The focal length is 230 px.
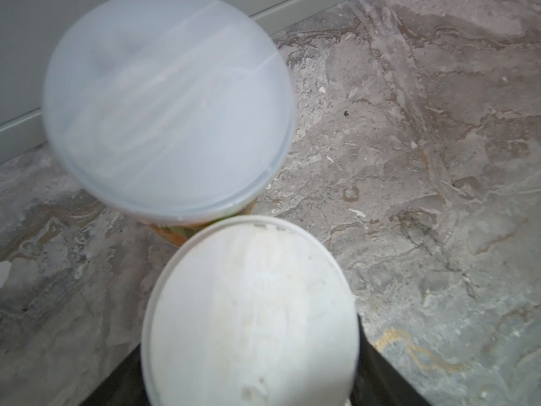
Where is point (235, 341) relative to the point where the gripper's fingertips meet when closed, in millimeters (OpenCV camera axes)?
(-1, -18, -31)

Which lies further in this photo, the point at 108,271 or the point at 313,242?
the point at 108,271

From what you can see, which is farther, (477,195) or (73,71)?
(477,195)

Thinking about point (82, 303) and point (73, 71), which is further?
point (82, 303)

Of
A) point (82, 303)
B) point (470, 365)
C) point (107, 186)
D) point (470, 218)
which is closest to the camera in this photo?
point (107, 186)

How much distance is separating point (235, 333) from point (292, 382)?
0.02 meters

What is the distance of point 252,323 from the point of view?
0.06 meters

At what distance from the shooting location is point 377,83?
21.1 centimetres

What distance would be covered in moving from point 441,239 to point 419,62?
0.16 meters

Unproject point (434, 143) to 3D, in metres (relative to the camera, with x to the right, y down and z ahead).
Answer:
(0.137, -0.046, 0.206)

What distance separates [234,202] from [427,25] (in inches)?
11.76

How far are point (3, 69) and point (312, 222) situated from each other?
17.9cm

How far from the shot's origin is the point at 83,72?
2.44 inches

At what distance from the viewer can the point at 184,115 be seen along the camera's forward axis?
0.07 m

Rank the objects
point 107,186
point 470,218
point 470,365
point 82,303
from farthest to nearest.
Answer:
point 470,218 → point 470,365 → point 82,303 → point 107,186

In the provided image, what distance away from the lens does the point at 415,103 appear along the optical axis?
0.702 feet

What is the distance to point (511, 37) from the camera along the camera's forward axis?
272mm

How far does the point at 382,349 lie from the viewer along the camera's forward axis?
148 mm

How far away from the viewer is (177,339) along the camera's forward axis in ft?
0.20

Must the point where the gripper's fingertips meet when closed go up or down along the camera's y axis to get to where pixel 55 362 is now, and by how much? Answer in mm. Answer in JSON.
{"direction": "down", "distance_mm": 24}

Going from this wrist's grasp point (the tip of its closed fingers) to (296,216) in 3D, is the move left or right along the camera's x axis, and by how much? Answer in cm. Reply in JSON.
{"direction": "right", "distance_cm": 2.6}

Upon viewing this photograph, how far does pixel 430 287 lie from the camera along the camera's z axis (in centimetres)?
16.7

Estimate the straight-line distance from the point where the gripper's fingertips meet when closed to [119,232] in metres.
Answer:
0.10

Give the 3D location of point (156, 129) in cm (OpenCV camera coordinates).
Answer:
(-3.3, -1.9, 6.3)

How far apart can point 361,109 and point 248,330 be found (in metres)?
0.19

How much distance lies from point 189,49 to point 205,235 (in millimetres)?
55

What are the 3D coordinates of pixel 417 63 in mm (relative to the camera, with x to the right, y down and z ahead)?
(136, -122, 229)
